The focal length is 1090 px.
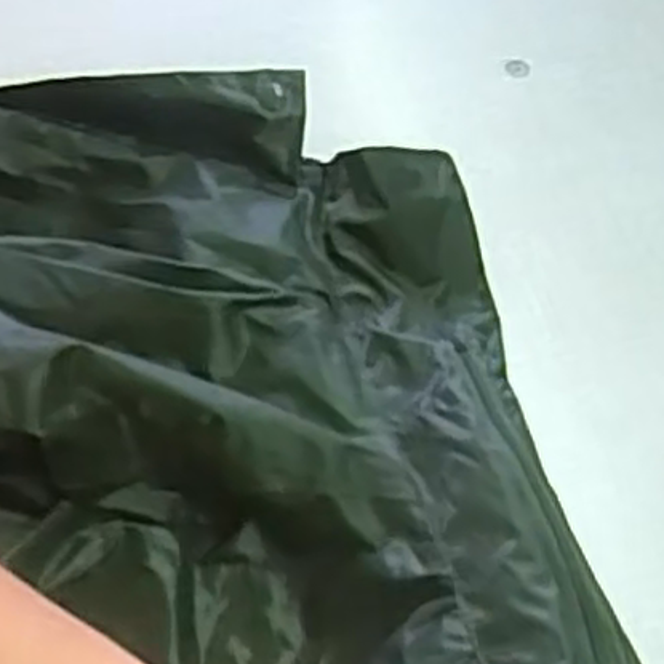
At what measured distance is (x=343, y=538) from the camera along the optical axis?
439 millimetres

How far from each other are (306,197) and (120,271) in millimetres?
106

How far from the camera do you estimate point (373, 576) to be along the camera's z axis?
434 millimetres

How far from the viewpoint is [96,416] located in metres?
0.445

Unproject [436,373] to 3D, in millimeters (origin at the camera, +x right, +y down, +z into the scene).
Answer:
(44, 17, 465)

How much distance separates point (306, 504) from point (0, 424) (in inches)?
4.84

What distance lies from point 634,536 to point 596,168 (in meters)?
0.202

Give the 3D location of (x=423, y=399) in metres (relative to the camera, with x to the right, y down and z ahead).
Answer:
(0.038, 0.027, 0.458)

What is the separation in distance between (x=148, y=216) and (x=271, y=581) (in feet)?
0.601

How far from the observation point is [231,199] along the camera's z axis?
0.525 meters

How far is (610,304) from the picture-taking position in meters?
0.529

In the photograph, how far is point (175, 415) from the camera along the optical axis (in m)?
0.435

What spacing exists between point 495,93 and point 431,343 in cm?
19.3

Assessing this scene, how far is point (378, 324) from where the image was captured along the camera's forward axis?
0.490 metres

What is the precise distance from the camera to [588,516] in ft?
1.568

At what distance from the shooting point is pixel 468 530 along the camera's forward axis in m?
0.422

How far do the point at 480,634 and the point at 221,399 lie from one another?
130 mm

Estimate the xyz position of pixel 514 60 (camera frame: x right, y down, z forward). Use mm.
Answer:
(105, -156, 611)
